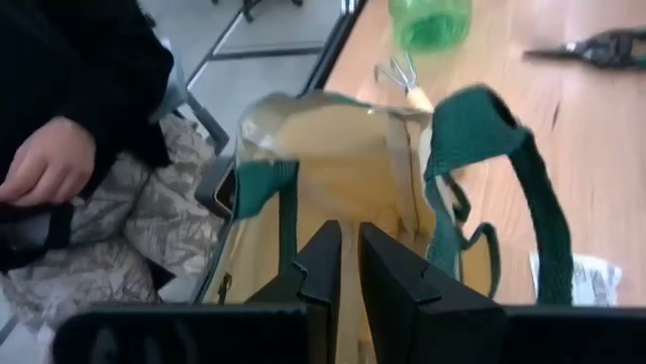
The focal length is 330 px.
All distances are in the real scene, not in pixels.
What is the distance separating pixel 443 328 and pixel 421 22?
0.363m

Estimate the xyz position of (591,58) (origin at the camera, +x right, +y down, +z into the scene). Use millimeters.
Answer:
(231, -104, 278)

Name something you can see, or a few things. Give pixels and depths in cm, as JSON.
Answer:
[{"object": "green handle", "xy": [483, 152], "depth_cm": 10.5}]

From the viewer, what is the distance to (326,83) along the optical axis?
395 millimetres

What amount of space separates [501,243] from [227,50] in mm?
2405

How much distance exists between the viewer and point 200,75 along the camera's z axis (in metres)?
2.232

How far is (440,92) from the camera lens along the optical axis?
32.4cm

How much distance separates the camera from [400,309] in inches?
2.70

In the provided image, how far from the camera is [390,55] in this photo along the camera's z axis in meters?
0.383

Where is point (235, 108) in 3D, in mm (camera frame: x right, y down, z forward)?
(-491, -410, 1878)

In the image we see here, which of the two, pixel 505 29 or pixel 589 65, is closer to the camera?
pixel 589 65

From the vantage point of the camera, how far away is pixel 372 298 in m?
0.089

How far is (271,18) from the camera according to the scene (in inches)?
91.79

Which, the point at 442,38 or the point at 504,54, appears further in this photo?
the point at 442,38

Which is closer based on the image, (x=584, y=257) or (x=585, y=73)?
(x=584, y=257)

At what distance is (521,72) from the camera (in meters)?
0.304

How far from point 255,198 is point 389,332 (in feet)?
0.281
